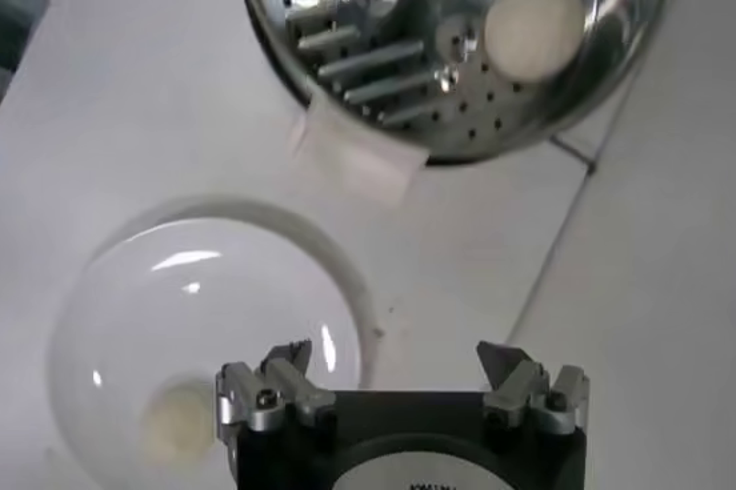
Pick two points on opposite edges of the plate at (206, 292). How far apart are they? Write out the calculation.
True span ≈ 31.5 cm
Edge pixels: (69, 447), (310, 256)
Span in pixels = √((310 - 69)² + (447 - 256)²) = 308 px
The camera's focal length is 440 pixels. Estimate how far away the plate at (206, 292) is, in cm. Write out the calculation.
Distance = focal length × true span / span in pixels = 440 × 31.5 / 308 = 45.0 cm
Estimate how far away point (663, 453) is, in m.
0.581
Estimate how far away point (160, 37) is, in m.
0.445
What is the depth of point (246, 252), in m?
0.459
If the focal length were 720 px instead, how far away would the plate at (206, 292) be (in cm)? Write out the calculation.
Distance = focal length × true span / span in pixels = 720 × 31.5 / 308 = 73.6 cm
